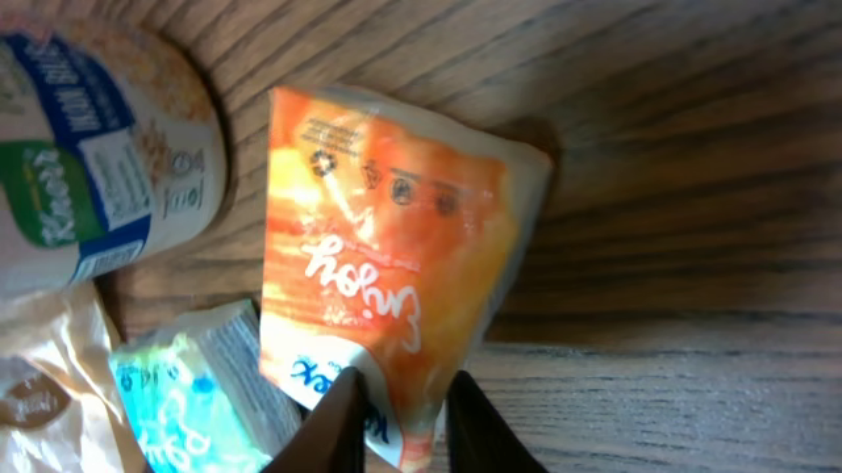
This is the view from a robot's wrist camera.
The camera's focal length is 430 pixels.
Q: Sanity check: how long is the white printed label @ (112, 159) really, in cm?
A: about 2.0 centimeters
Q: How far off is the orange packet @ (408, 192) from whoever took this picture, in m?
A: about 0.076 meters
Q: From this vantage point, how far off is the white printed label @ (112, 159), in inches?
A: about 3.6 inches
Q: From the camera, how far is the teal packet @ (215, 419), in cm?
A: about 12.8 centimeters
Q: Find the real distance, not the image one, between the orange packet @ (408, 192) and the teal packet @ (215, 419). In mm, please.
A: about 101 millimeters
